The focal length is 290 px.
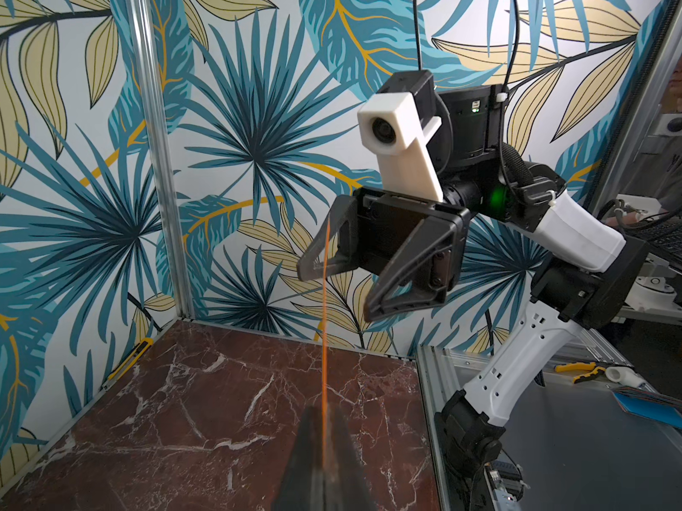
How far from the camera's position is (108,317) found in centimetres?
63.4

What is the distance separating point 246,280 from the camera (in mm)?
843

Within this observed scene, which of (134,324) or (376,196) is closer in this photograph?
(376,196)

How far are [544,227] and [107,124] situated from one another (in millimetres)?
806

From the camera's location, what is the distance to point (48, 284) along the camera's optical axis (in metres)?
0.495

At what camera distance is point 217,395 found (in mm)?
634

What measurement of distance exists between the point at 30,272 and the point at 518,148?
3.196ft

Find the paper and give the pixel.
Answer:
(325,336)

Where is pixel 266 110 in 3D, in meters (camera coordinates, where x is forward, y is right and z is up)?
(0.656, -0.176, 0.319)

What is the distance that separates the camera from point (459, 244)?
214mm

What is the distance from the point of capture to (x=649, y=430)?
685mm

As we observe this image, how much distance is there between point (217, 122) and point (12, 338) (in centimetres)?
56.0

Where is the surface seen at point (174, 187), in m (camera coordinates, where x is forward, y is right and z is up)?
(0.754, -0.458, 0.176)

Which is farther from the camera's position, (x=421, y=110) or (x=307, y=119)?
(x=307, y=119)

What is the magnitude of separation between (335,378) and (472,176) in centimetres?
57.7

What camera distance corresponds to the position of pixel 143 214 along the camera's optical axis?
27.56 inches

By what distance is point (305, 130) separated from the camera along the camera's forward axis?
0.664 metres

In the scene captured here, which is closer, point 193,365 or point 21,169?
point 21,169
